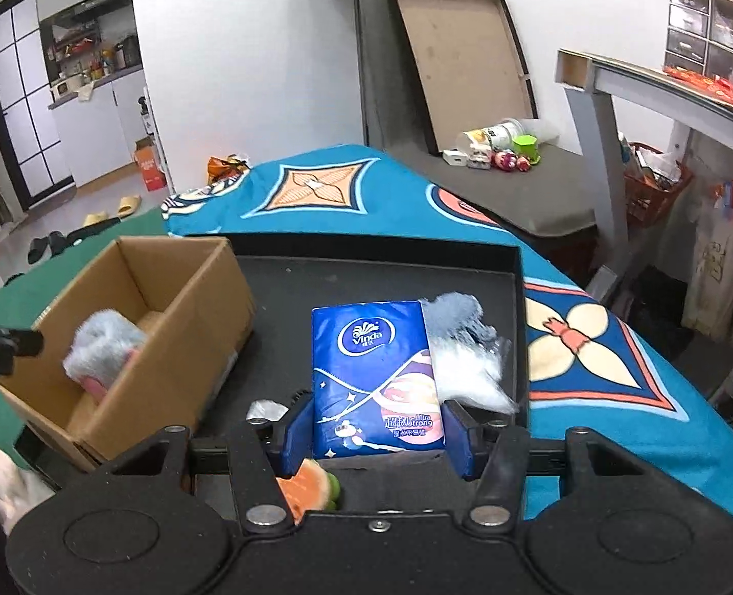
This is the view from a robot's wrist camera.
Please tell me the depth of the point at (455, 143) as seen from the camera. No need to be exact. Tell me briefly. 739 mm or so.
Which is farther away in this picture, the point at (121, 54) or the point at (684, 280)? Tell me briefly. Probably the point at (121, 54).
Taking the point at (500, 394) as the reference, how far behind it is the point at (131, 91) in depth? No need to be exact. Tell me briefly. Something like 1648 mm.
hey which is further back, the point at (112, 101) or the point at (507, 297)
Tell me briefly. The point at (112, 101) is more distant.
